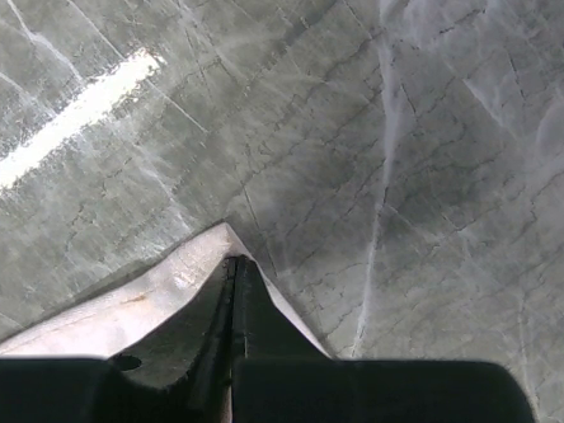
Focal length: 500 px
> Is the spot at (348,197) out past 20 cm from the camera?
no
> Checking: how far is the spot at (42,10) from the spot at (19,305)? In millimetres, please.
About 95 mm apart.
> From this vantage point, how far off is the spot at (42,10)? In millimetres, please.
That's 118 mm.
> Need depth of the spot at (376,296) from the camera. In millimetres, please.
Approximately 155 mm.
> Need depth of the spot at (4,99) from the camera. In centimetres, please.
Roughly 12.9 cm from the viewpoint.
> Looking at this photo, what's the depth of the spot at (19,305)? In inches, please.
The depth is 6.3 in.
